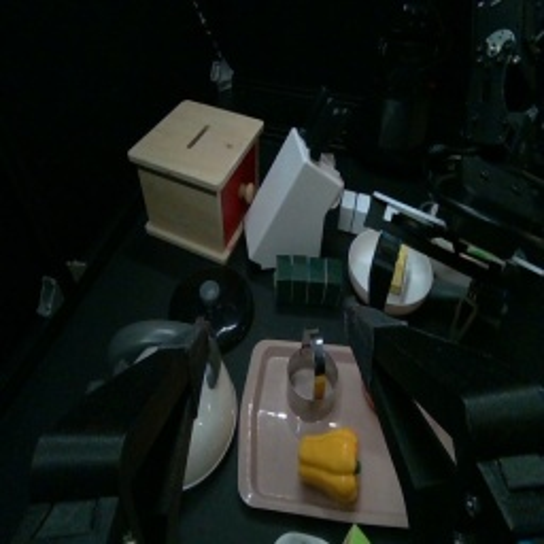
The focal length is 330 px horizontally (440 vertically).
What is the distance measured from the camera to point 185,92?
27.59 inches

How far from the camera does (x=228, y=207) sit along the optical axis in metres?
0.475

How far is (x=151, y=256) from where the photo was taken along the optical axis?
50.6 cm

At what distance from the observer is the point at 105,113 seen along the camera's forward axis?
48.6 centimetres

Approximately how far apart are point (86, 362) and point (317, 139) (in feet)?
1.158

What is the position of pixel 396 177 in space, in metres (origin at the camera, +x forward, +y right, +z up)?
(0.632, 0.235, 0.139)

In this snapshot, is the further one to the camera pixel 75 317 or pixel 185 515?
pixel 75 317

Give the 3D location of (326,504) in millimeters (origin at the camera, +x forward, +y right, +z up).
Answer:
(318, 51, -166)

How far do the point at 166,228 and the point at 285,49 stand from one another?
476 mm

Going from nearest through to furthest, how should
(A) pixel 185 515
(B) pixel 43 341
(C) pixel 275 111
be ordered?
(A) pixel 185 515 < (B) pixel 43 341 < (C) pixel 275 111

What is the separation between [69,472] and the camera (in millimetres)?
69

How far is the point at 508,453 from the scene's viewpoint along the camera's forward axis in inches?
2.83

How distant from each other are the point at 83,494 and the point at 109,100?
523mm

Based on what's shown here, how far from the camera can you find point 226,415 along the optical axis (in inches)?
13.22

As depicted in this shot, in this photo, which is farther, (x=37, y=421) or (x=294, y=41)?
(x=294, y=41)

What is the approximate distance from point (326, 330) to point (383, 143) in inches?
13.70

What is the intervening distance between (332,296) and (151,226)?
294 mm

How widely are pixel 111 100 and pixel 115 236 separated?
153 millimetres

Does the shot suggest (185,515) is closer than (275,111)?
Yes

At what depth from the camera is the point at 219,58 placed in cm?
82.0

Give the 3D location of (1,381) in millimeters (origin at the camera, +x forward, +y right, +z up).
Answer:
(370, -305, -90)

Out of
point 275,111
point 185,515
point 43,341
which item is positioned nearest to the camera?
point 185,515

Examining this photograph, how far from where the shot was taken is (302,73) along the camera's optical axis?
800 mm
